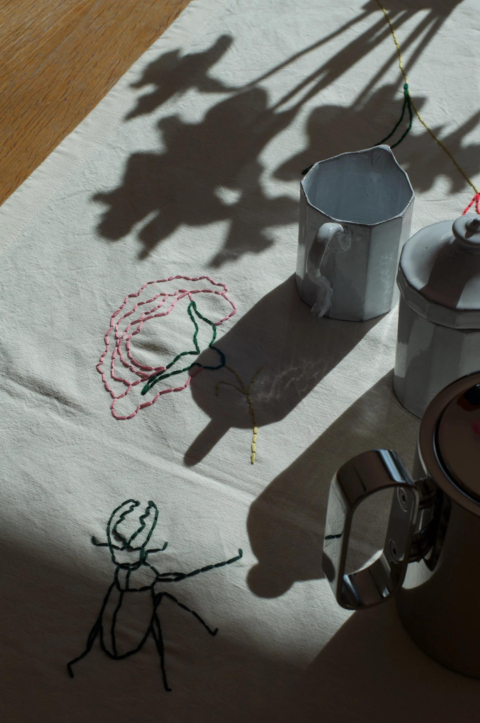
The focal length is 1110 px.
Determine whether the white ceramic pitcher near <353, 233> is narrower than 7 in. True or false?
True.
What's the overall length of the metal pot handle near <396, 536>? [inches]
3.4 in.
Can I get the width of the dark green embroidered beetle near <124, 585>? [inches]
3.9 in.
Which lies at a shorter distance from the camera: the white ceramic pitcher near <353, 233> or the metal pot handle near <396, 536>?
The metal pot handle.
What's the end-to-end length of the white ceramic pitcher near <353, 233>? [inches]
4.9 in.
